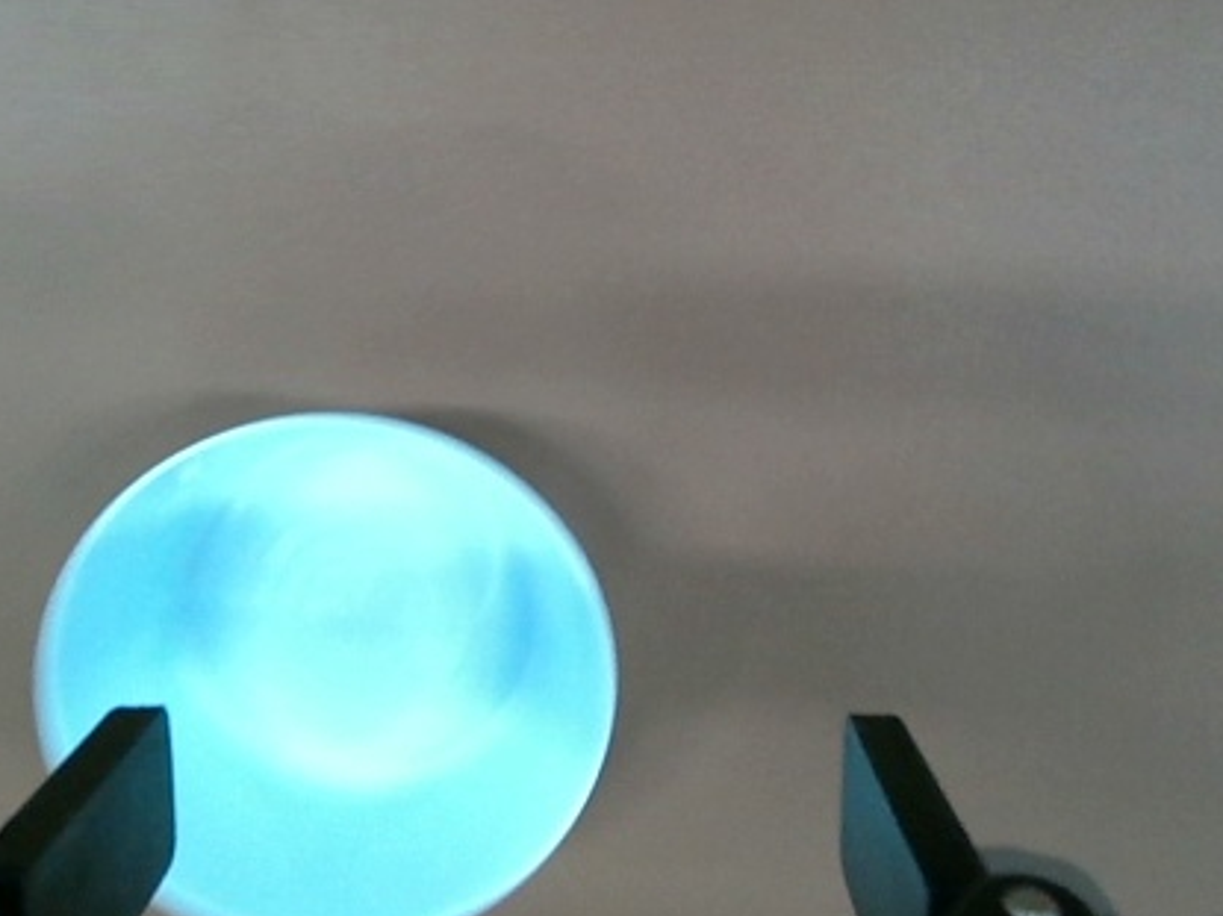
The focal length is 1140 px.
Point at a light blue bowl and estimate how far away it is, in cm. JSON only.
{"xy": [366, 628], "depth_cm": 27.7}
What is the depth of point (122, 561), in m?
0.25
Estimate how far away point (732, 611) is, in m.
0.29
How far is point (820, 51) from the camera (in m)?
0.27
